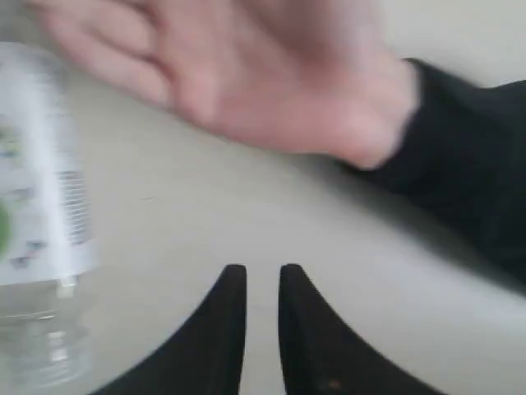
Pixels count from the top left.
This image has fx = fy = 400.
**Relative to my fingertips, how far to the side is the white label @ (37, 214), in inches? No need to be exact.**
5 in left

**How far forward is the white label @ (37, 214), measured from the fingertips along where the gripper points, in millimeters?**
125 mm

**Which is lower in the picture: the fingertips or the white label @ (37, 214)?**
the fingertips

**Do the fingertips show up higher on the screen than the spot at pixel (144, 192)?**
no

